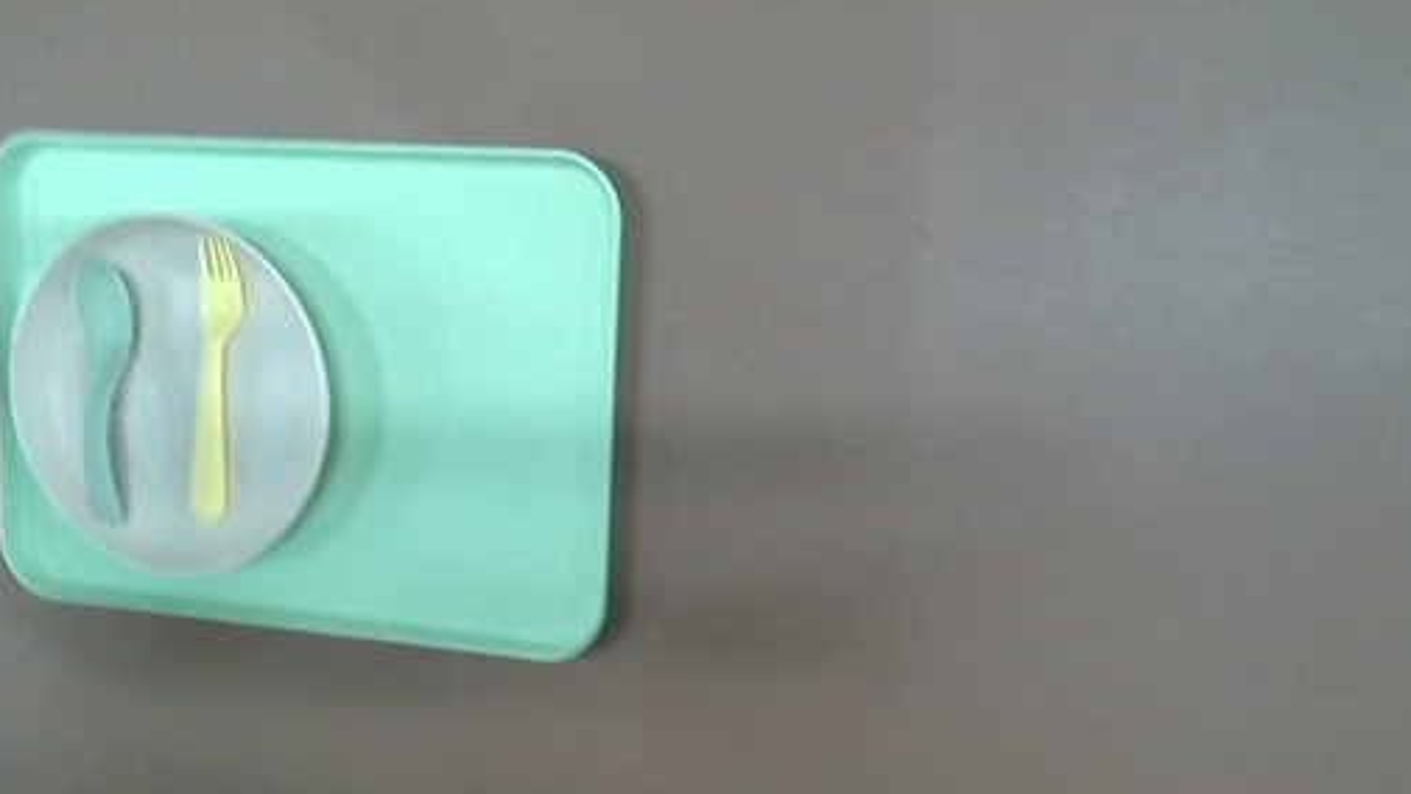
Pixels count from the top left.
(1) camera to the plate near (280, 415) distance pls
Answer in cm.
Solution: 59.7 centimetres
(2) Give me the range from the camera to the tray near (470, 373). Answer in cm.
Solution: 57.4 centimetres
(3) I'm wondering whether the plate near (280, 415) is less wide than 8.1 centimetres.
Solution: No
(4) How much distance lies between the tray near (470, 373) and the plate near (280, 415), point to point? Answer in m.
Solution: 0.117 metres
